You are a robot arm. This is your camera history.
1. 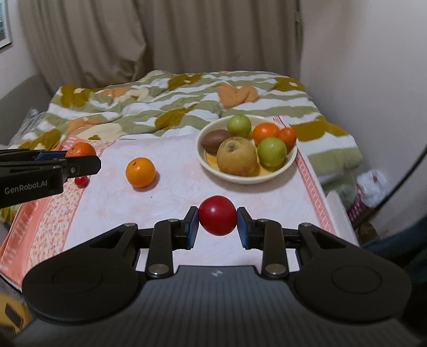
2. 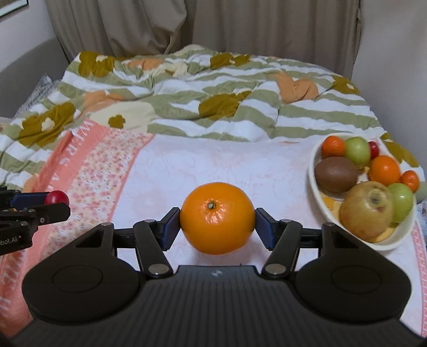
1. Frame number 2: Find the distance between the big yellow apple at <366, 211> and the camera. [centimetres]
16.6 cm
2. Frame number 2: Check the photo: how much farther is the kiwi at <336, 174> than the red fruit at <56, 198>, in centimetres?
7.0 cm
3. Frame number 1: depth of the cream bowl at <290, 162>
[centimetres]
33.3 cm
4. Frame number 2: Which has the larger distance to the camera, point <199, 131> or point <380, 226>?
Point <199, 131>
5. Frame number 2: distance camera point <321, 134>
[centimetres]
59.3 cm
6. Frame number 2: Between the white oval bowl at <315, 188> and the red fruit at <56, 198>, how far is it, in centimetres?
28.7 cm
